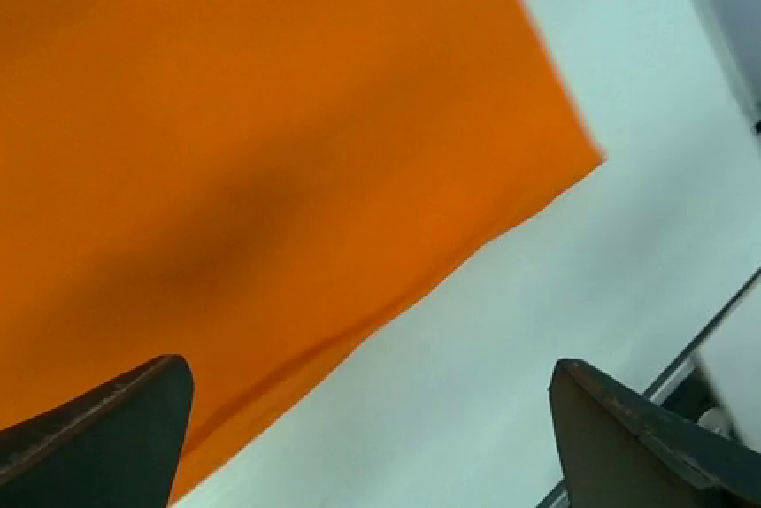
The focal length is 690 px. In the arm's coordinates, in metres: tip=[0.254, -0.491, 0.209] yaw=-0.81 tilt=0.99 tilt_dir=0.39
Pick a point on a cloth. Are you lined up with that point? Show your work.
Cloth: pixel (200, 108)
Spot straight below the gripper: (197, 336)
Offset right in the image ≈ -0.002 m
Offset up in the image ≈ 0.095 m
Image right, in the arm's axes = (cos(yaw), sin(yaw)) = (cos(-0.81), sin(-0.81)) = (0.689, -0.724)
Image up, in the arm's axes = (-sin(yaw), cos(yaw)) = (0.724, 0.689)
Move = offset right · image right + offset up · image up = -0.002 · (0.689, -0.724) + 0.095 · (0.724, 0.689) = (0.067, 0.067) m
New position = tip + move = (0.254, -0.491) + (0.067, 0.067) = (0.321, -0.424) m
Distance to move = √(0.067² + 0.067²) = 0.095 m
Lined up (within 0.02 m)? 0.095 ≥ 0.02, so no
